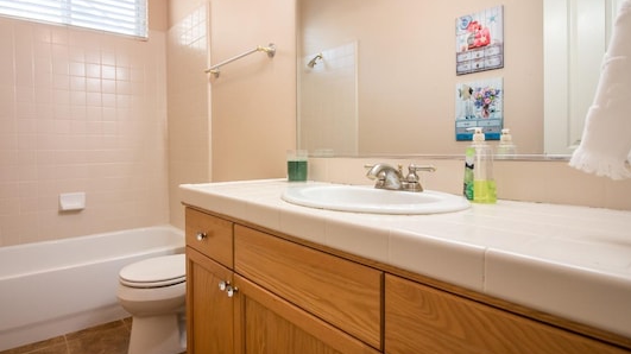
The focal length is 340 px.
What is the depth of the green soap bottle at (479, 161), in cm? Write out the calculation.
Edges: (480, 128), (479, 203)
Physical span ~ 19.5 cm
Span in pixels = sqrt((480 - 479)**2 + (203 - 128)**2) = 75 px
Distance = focal length * physical span / span in pixels = 340 * 19.5 / 75 = 88.4 cm
